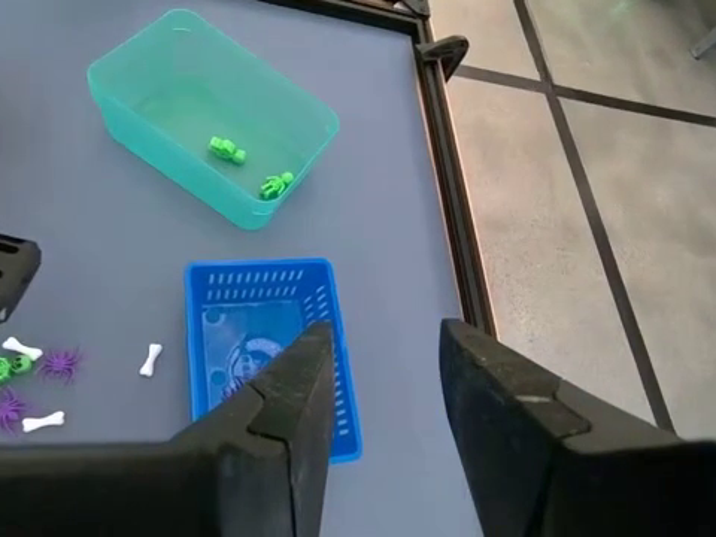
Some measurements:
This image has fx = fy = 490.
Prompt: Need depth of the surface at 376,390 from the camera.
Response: About 42.0 centimetres from the camera.

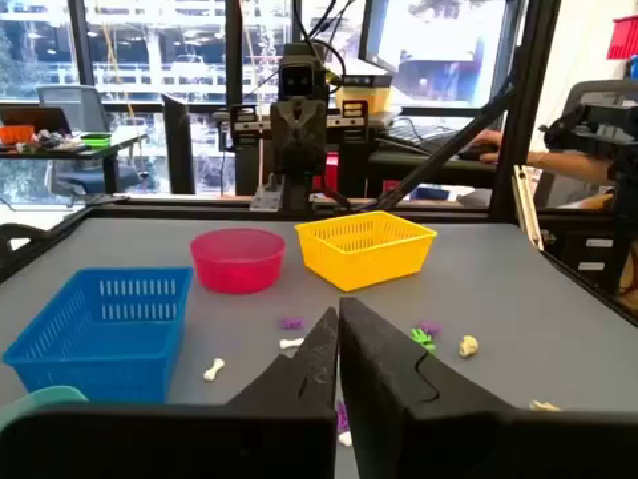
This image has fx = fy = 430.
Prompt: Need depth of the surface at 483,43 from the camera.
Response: About 308.9 centimetres from the camera.

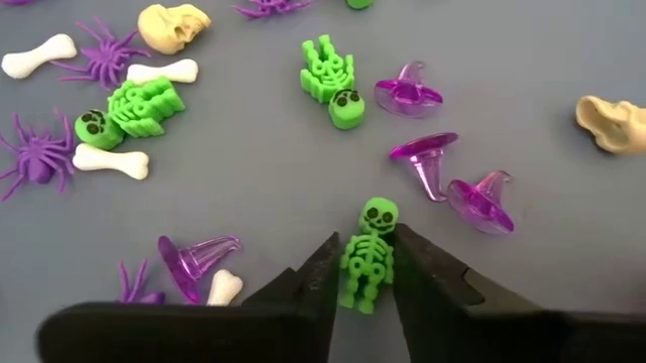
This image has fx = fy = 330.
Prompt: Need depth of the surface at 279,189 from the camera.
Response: About 11.3 centimetres from the camera.

